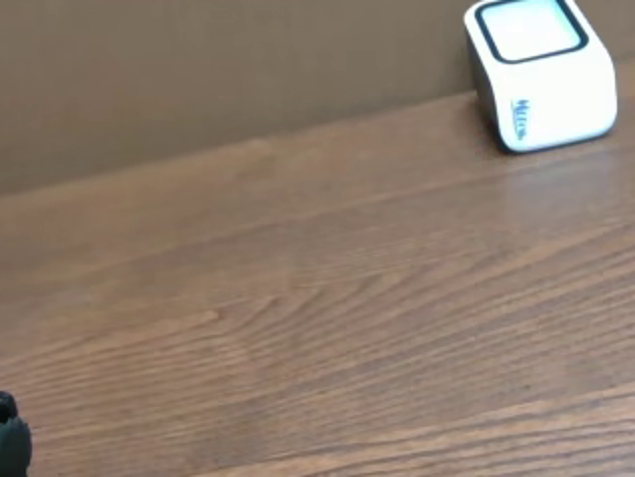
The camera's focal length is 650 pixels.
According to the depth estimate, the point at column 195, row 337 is 39 centimetres from the camera.
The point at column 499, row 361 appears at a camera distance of 32 centimetres.
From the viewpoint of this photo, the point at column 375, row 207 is 47 centimetres away.
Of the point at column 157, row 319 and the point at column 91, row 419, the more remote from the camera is the point at column 157, row 319.
